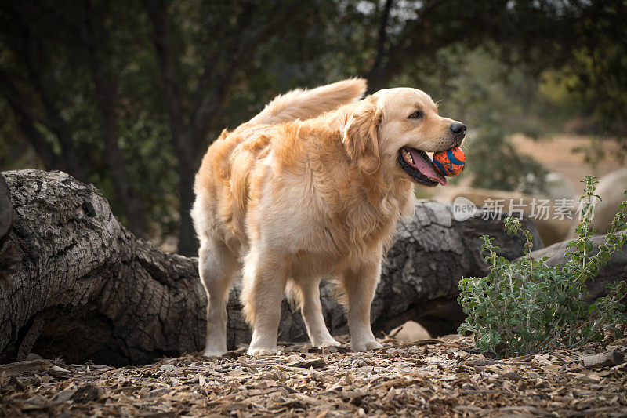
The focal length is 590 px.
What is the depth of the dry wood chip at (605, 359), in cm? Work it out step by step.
Edges: (583, 363), (624, 356)
Actual span ≈ 21.6 cm
Span in pixels = √((624 − 583)² + (363 − 356)²) = 42 px
Depth = focal length × actual span ÷ span in pixels = 590 × 21.6 ÷ 42 = 303.4 cm
